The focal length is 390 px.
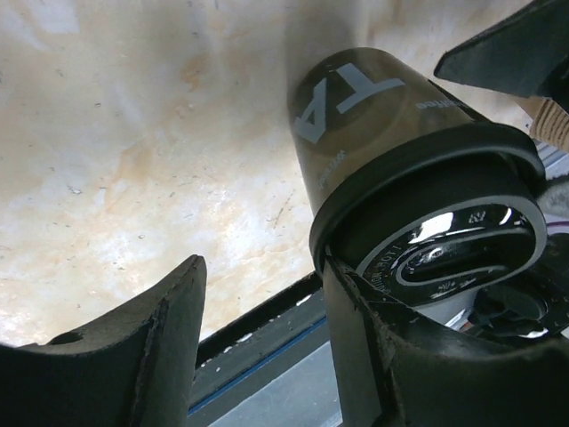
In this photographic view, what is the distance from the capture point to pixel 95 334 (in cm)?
7.3

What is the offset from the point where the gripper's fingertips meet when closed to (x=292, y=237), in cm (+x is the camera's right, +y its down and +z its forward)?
(1.3, -0.2, 13.8)

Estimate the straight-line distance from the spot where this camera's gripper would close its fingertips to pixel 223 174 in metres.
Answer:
0.076

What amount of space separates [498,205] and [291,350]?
0.316 m

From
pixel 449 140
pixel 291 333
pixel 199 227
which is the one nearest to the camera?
pixel 449 140

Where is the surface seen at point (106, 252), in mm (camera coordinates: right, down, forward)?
(-92, 20, 192)

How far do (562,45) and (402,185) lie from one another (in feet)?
0.483

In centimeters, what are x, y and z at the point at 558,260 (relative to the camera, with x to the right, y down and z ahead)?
(26.1, 4.5, 37.7)

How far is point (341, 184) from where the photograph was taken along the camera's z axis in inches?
5.24

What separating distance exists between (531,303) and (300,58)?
333mm

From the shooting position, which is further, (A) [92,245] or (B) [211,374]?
(B) [211,374]

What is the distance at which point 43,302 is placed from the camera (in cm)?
18.7

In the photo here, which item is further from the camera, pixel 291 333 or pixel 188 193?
pixel 291 333

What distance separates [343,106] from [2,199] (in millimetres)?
141

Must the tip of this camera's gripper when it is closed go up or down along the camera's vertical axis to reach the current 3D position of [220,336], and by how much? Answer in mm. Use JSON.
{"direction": "down", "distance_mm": 83}

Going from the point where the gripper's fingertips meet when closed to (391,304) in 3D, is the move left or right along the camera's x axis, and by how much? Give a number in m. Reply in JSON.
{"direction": "right", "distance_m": 0.035}

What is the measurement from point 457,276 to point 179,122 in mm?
135

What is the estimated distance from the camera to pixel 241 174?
217 mm

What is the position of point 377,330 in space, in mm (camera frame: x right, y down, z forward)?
(19, 25, 81)

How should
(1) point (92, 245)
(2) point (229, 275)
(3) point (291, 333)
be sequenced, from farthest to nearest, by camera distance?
(3) point (291, 333), (2) point (229, 275), (1) point (92, 245)

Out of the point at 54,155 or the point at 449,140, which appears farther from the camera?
the point at 54,155

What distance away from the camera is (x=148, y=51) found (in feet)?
0.480

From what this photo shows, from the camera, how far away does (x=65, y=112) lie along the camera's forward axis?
141 millimetres

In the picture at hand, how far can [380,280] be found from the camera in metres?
0.144

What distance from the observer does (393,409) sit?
2.79 inches

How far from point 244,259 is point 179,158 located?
0.343ft

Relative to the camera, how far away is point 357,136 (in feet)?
0.467
